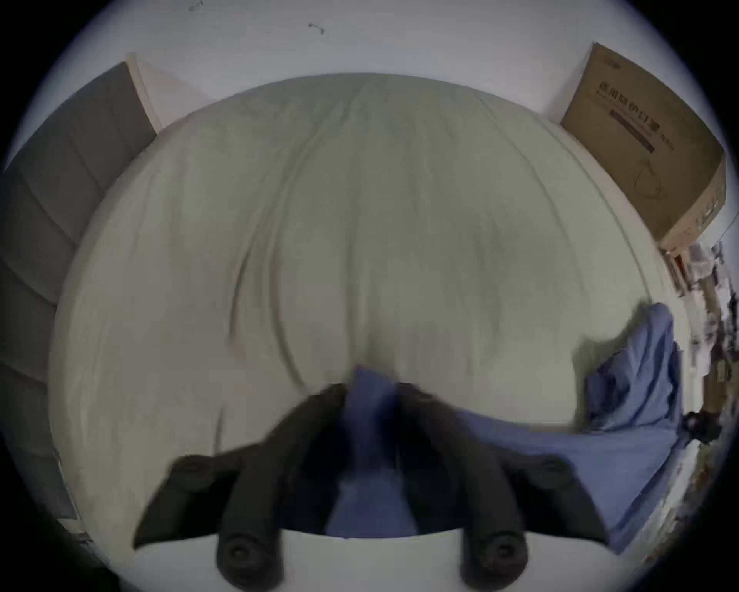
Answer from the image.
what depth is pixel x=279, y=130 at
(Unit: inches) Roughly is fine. Close to 8 in.
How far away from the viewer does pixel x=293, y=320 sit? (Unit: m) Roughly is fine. It's 0.11 m away.
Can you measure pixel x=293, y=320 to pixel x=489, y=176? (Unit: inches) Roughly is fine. The distance is about 9 in.
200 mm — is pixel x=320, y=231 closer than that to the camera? yes
